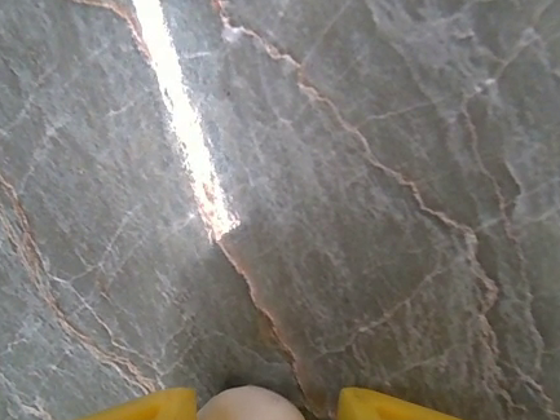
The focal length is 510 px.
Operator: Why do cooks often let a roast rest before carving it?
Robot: Resting helps the meat hold on to its juices, so less runs out when it is cut.
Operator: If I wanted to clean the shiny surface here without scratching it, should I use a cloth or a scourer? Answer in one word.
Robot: Cloth
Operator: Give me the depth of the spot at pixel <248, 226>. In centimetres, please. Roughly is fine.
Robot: 9 centimetres
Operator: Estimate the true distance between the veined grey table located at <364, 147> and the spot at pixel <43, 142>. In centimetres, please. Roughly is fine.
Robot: 6 centimetres
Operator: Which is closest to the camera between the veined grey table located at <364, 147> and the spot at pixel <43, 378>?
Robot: The veined grey table located at <364, 147>
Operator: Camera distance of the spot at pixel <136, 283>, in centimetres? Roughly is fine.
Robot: 10 centimetres
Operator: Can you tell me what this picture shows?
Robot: It shows a grey, marble-patterned surface with pale and rusty veins and a bright streak of reflected light, with yellow gripper fingers and a smooth, pale rounded shape at the bottom edge.
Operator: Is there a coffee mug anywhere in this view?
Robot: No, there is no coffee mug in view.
